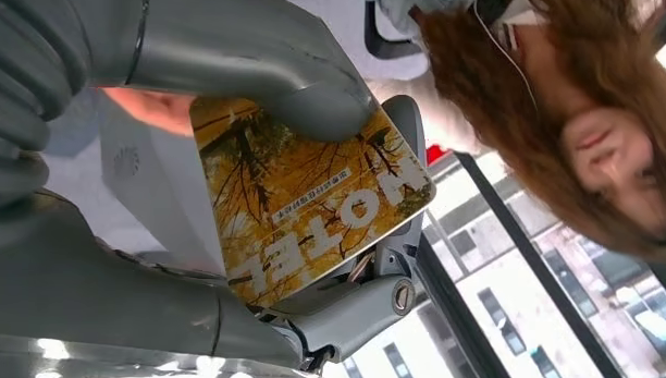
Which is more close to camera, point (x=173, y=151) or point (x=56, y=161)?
point (x=173, y=151)

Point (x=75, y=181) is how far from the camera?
around 2.26 m

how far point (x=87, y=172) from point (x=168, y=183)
around 1.15 m

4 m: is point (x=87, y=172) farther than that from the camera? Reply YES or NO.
NO

